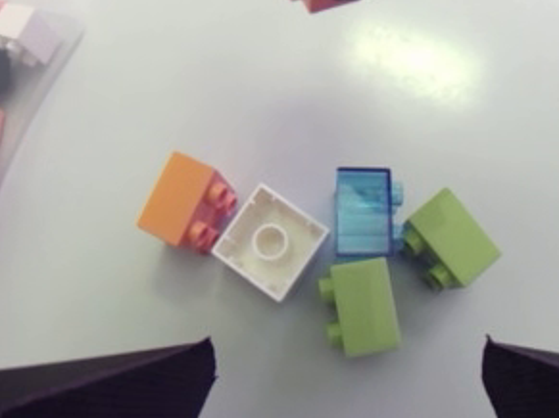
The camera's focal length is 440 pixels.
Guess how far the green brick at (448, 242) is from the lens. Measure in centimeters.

14.8 centimeters

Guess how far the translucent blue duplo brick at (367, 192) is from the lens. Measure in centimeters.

15.0 centimeters

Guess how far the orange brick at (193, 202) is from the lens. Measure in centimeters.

14.8 centimeters

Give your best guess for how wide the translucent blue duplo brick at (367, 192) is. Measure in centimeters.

2.1 centimeters

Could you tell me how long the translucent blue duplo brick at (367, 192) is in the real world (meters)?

0.030 meters

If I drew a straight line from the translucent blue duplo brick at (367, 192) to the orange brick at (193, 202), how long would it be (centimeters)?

6.2 centimeters

